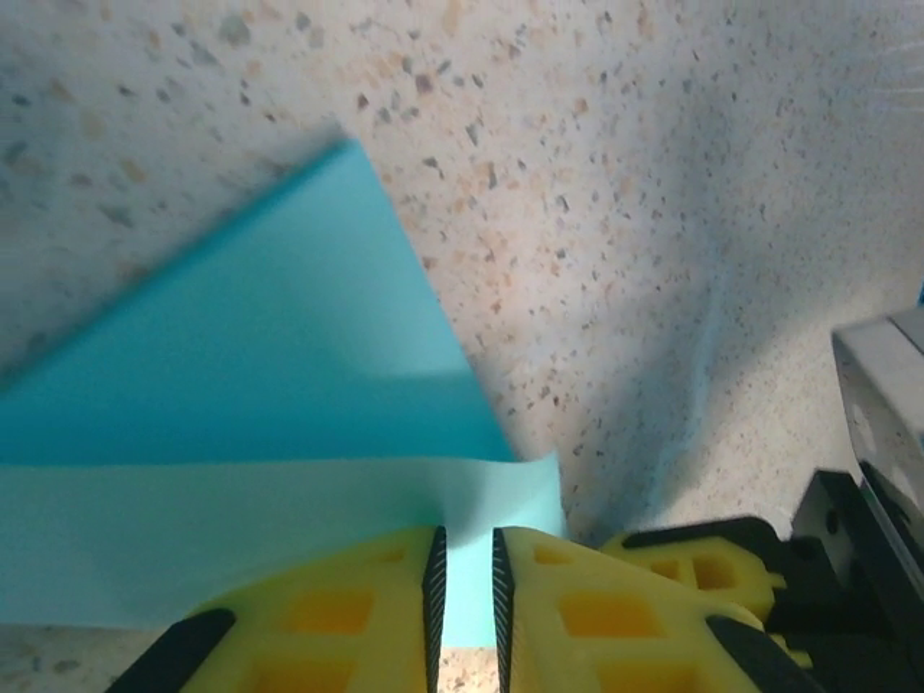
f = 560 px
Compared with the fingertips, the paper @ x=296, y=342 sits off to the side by 1.0 inches left.
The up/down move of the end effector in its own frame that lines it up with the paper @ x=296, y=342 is 1.4 inches up.
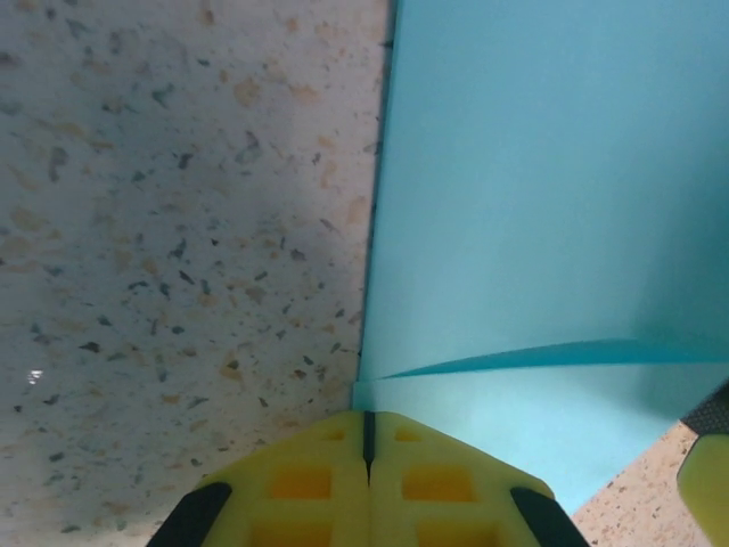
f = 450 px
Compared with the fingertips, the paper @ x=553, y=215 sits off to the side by 1.5 inches right.
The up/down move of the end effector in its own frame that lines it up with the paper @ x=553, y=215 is 1.6 inches up.
